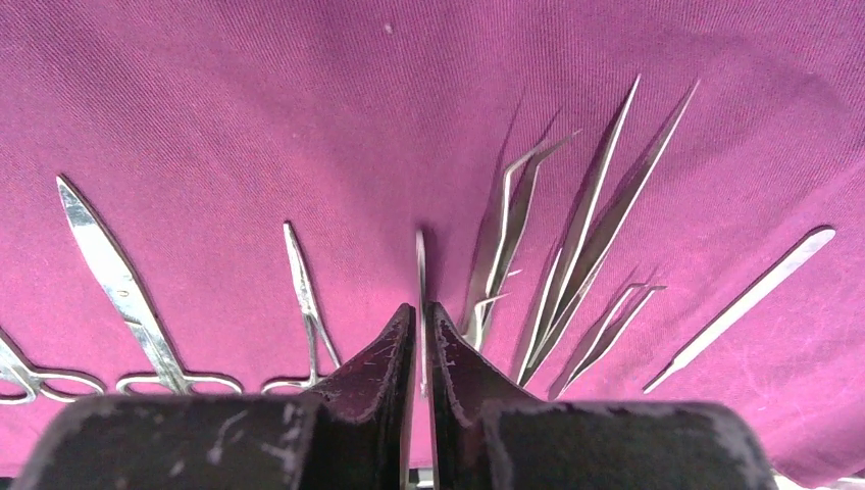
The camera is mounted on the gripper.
- Please estimate the fingertips' distance from the instrument at pixel x=112, y=271. Answer in a sentence.
- Right now, the instrument at pixel x=112, y=271 is 10.2 cm from the gripper tips.
